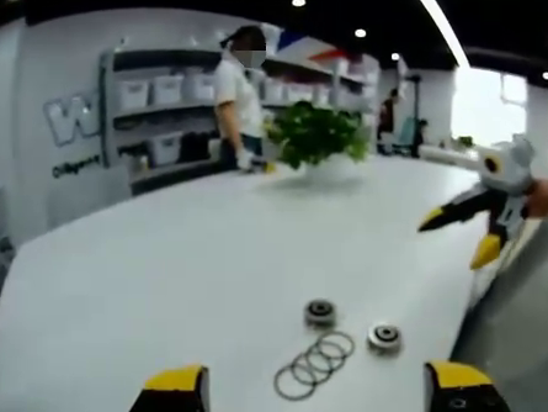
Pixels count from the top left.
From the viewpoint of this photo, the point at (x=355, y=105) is 386.3 cm away.
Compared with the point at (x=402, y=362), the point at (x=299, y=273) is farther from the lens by 19.7 cm.
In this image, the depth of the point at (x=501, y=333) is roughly 20.4 cm.
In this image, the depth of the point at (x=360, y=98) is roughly 393.1 cm.
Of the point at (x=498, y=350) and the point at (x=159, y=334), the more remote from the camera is the point at (x=159, y=334).
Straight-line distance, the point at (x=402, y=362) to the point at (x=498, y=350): 13.1 cm.
